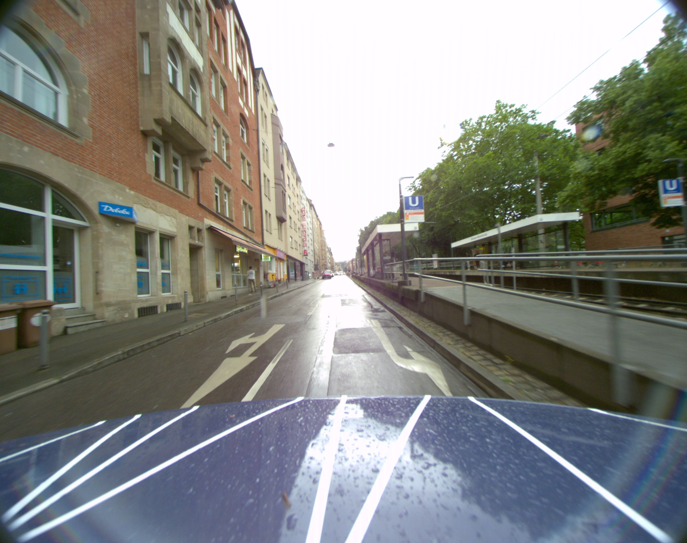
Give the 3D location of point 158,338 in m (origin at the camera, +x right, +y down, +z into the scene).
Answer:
(-4.45, 1.62, 5.96)

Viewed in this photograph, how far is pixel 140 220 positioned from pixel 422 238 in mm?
36502

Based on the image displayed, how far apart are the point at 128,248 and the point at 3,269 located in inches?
112

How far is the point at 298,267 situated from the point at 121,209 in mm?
32512

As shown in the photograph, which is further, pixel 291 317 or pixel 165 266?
pixel 165 266

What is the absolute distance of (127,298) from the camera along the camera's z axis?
7739mm

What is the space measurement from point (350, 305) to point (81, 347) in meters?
8.76

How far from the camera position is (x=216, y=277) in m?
13.9

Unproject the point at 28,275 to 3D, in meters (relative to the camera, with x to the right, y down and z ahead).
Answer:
(-7.06, 0.09, 5.56)

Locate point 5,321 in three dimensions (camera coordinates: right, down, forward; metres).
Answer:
(-6.24, 0.93, 4.59)

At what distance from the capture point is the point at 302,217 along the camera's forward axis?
141 feet

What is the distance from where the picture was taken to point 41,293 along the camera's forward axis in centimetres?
583

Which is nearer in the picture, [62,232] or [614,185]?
[62,232]

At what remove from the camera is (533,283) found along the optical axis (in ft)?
48.3

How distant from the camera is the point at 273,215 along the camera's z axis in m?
25.3

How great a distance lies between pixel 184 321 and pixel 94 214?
3.79 metres

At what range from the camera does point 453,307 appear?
4782mm

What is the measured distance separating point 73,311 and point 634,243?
3937 cm

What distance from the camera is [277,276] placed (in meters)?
25.4

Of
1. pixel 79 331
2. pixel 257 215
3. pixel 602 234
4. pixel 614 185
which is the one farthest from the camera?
pixel 602 234

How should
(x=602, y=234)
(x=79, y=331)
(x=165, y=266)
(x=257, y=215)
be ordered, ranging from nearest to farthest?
(x=79, y=331), (x=165, y=266), (x=257, y=215), (x=602, y=234)

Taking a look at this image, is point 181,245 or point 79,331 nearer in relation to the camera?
point 79,331

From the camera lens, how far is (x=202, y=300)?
12055 mm
